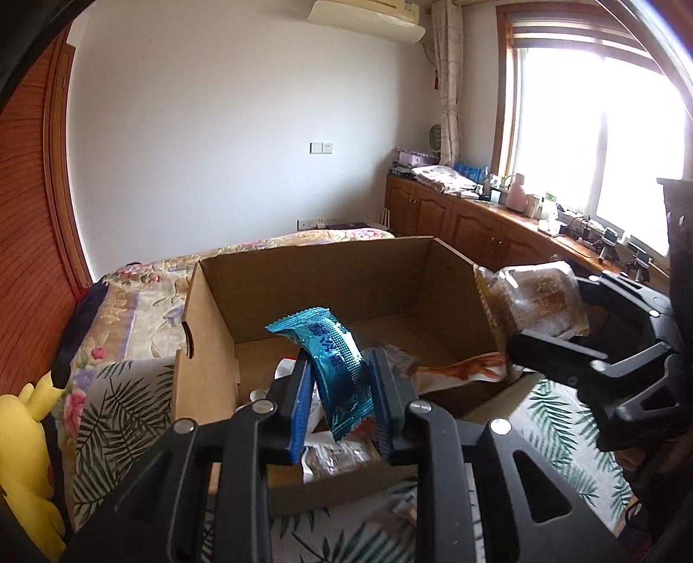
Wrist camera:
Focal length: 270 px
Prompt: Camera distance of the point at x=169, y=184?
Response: 1402 millimeters.

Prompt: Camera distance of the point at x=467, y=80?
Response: 1384 millimeters.

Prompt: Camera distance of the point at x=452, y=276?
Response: 317 millimeters.

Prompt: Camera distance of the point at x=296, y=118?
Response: 1546 millimeters.

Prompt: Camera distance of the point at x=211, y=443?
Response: 62 millimeters.

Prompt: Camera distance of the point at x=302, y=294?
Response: 317 millimeters.

